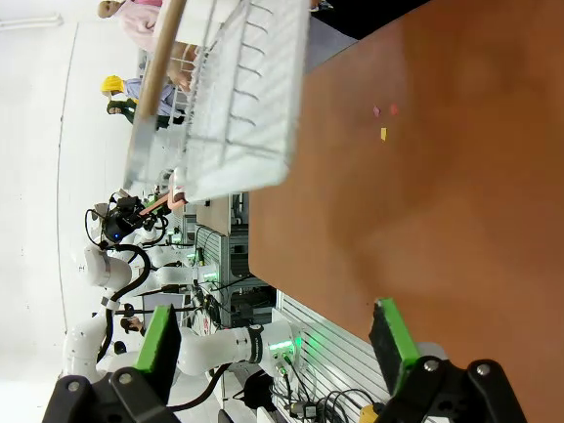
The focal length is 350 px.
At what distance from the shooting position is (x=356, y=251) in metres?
0.695

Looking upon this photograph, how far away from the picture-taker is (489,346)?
390 millimetres

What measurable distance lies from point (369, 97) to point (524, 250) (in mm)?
421

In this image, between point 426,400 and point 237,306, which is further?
point 237,306

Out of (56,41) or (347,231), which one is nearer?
(347,231)

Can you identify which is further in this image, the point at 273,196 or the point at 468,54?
the point at 273,196

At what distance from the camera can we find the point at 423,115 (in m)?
0.521

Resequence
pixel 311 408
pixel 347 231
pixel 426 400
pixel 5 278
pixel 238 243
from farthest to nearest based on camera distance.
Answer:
1. pixel 5 278
2. pixel 238 243
3. pixel 311 408
4. pixel 347 231
5. pixel 426 400

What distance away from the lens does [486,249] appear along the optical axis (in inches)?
16.23

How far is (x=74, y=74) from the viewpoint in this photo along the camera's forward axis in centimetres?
324.4

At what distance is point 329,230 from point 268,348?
0.503 metres

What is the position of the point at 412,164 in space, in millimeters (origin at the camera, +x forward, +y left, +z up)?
(551, -213, 78)

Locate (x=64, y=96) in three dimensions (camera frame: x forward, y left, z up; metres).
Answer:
(3.207, 2.365, 1.276)

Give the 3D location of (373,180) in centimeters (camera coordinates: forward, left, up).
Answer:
(64.9, -17.2, 5.9)

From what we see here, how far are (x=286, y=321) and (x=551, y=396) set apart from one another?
940mm

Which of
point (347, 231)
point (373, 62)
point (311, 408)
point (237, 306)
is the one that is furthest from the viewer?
point (237, 306)

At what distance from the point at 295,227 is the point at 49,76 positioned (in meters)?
3.716

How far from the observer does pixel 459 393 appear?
0.085 meters

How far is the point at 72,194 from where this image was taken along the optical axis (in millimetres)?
3259

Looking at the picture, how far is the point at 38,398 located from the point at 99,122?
2.949 metres

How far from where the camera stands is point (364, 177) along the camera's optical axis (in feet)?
2.212

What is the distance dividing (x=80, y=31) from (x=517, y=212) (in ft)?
14.446

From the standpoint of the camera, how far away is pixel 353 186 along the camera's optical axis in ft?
2.330
